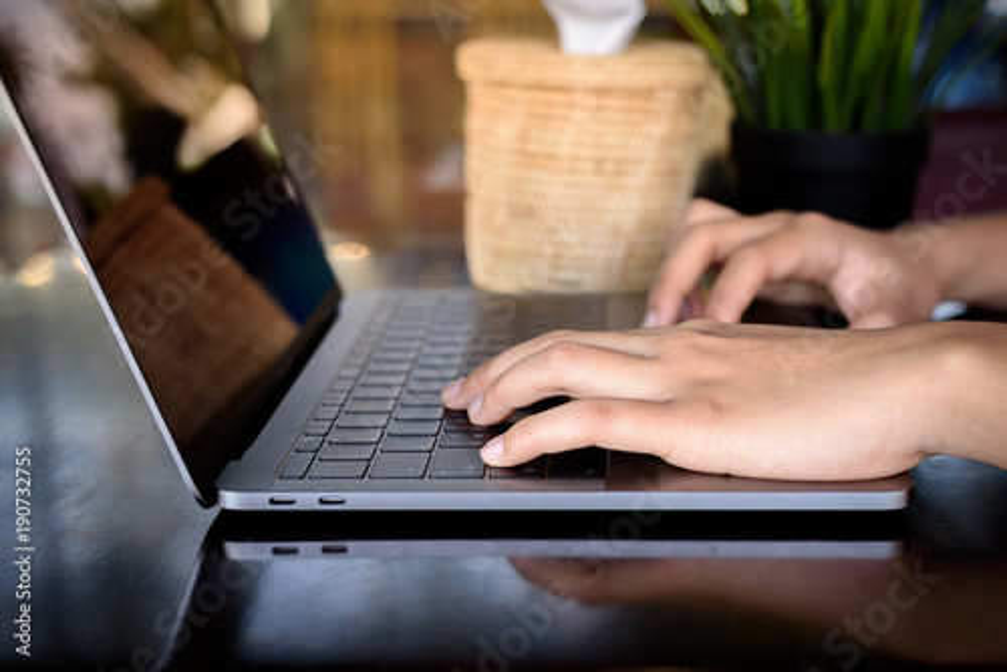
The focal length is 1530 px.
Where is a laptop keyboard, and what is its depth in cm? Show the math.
Position in the image: (409, 391)
Opposite edges: (280, 471), (603, 318)
Size in pixels = sqrt((603 - 280)^2 + (471 - 318)^2) = 357 px
Physical size ≈ 13.8 cm
Distance from the camera = focal length * physical size / size in pixels = 1530 * 13.8 / 357 = 59.1 cm
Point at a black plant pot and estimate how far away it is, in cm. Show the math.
Position in the image: (830, 174)
Opposite edges: (736, 165), (917, 178)
Size in pixels = sqrt((917 - 736)^2 + (178 - 165)^2) = 181 px
Physical size ≈ 9.2 cm
Distance from the camera = focal length * physical size / size in pixels = 1530 * 9.2 / 181 = 77.8 cm
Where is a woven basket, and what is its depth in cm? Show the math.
Position in the image: (577, 161)
Opposite edges: (510, 290), (637, 45)
Size in pixels = sqrt((637 - 510)^2 + (290 - 45)^2) = 276 px
Physical size ≈ 14.1 cm
Distance from the camera = focal length * physical size / size in pixels = 1530 * 14.1 / 276 = 78.2 cm
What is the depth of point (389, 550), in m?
0.489
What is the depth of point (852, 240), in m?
0.698
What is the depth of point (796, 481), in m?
0.504
